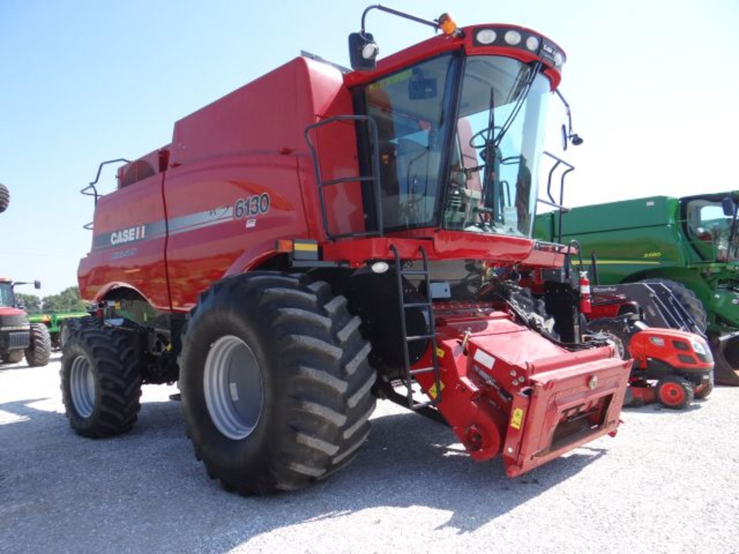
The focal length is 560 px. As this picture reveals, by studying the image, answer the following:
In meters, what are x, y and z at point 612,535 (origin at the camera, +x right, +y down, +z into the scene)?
(1.16, 1.23, 2.66)

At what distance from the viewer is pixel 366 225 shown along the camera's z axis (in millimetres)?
4105

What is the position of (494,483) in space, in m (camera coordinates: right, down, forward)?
(0.76, 1.25, 3.39)

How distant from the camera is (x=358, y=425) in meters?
3.20

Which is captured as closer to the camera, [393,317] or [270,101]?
[393,317]

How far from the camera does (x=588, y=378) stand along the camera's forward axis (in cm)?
347

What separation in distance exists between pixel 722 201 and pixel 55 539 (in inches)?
402

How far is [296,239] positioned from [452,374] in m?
1.33

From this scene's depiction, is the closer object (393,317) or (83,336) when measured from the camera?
(393,317)

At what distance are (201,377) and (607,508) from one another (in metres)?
2.62

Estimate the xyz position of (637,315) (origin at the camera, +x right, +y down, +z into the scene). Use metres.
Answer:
(3.41, 0.49, 7.12)

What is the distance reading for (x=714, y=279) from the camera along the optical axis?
9750 millimetres

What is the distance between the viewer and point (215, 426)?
373 centimetres

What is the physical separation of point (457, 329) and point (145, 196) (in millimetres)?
3528

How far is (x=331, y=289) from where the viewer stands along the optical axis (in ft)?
13.1

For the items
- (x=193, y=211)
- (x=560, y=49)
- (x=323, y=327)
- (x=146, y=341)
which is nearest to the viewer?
(x=323, y=327)

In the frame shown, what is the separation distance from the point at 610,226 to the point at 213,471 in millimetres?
9315

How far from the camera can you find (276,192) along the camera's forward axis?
4164 mm

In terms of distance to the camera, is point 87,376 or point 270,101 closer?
point 270,101

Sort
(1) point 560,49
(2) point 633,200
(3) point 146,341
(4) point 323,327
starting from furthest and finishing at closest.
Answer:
(2) point 633,200, (3) point 146,341, (1) point 560,49, (4) point 323,327

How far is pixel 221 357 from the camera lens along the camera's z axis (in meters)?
3.86

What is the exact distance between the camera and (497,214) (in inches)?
160

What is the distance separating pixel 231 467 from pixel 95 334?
279cm
